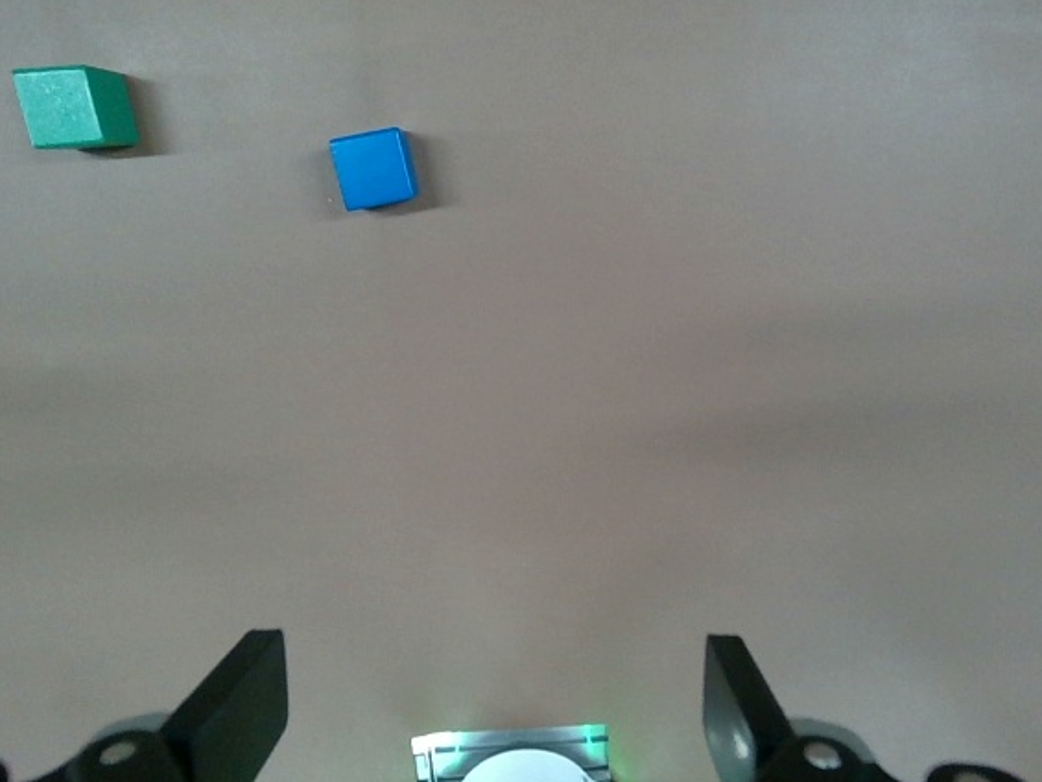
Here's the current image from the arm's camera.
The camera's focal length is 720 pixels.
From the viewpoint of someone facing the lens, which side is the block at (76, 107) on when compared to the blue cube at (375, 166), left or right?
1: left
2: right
2

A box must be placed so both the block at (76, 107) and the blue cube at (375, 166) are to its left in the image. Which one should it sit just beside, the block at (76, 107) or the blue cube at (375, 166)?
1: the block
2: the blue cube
2

